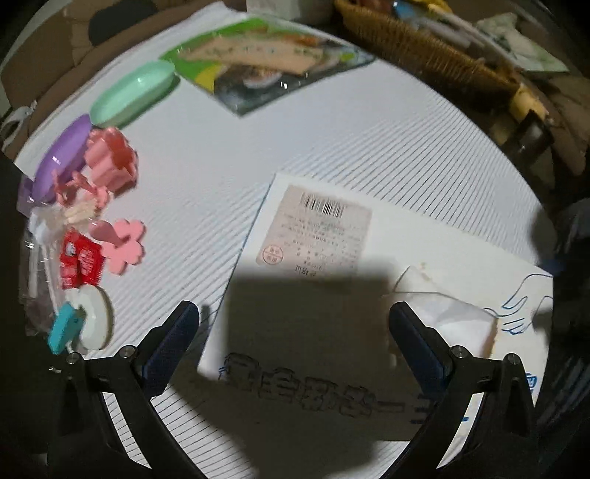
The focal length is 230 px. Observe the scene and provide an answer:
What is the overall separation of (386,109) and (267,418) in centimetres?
26.9

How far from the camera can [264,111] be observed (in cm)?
18.3

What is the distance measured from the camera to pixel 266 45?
229 millimetres

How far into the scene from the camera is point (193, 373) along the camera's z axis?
111mm

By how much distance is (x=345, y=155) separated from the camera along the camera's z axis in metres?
0.163

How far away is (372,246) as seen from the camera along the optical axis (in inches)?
5.42

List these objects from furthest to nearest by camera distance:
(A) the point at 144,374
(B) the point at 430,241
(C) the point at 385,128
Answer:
(C) the point at 385,128 > (B) the point at 430,241 > (A) the point at 144,374

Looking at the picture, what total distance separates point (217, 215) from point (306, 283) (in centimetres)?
7.3

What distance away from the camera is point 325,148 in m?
0.166

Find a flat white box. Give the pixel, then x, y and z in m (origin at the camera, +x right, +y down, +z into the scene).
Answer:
(387, 265), at (0.059, 0.018, 0.133)

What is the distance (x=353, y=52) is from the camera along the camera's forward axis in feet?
0.746

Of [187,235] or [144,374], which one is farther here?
[187,235]

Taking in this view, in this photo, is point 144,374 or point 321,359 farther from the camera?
point 321,359

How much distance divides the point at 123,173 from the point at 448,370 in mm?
233

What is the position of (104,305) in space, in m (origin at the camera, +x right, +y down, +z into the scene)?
(-0.137, 0.049, 0.117)

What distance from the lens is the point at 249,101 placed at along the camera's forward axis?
182mm

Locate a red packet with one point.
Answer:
(83, 262)

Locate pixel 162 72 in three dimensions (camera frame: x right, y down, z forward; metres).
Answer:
(-0.182, -0.230, 0.214)

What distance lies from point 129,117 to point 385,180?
278 mm
